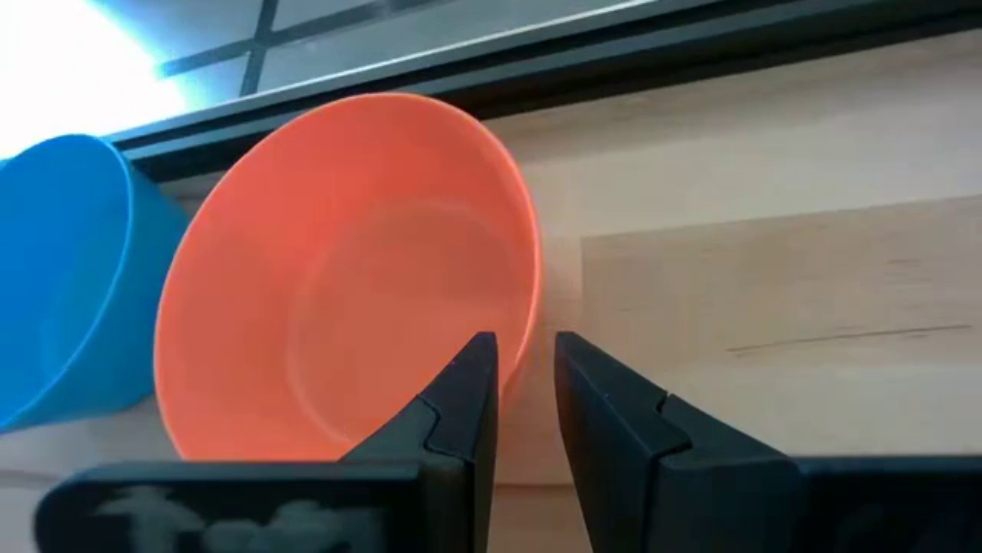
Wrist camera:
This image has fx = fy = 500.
For the next grasp on the blue bowl @ (62, 277), shift left or shift right?
(A) left
(B) right
A
What's the approach distance from the fingertips to the blue bowl @ (62, 277)?
(A) 11.3 cm
(B) 7.5 cm
(C) 5.0 cm
(D) 16.8 cm
A
